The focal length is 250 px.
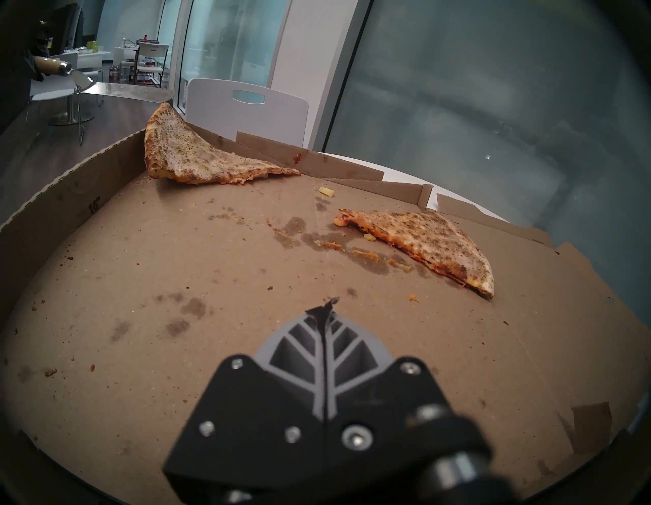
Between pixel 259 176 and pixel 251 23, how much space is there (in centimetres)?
202.6

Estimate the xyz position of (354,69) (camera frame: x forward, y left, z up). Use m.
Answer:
(0.954, -0.135, 0.734)

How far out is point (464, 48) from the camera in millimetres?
640

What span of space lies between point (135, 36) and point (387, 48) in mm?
4782

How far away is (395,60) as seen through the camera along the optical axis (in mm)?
818

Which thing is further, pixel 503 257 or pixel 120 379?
pixel 503 257

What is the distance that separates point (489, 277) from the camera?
0.264 metres

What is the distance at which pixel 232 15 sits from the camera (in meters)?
1.739

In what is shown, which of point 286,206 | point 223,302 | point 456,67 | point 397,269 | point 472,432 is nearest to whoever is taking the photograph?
point 472,432

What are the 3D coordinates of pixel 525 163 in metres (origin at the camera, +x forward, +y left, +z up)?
(0.608, -0.570, 0.235)

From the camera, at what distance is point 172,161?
24.1 cm

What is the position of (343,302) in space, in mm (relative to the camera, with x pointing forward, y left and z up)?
(193, -17, -43)

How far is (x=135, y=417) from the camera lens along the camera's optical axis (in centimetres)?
9.2

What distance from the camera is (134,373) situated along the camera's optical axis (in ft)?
0.353

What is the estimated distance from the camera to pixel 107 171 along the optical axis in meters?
0.196

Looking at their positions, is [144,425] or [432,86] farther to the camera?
[432,86]

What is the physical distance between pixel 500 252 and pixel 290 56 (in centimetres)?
128.6

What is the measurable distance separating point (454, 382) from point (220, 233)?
8.66 inches

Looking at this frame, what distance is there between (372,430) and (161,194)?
0.272 metres

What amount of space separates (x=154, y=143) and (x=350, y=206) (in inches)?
9.62

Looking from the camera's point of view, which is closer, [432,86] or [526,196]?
[526,196]

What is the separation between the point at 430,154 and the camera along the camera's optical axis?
2.673 feet

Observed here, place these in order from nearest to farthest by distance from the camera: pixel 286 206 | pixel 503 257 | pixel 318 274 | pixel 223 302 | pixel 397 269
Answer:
pixel 223 302 → pixel 318 274 → pixel 397 269 → pixel 286 206 → pixel 503 257
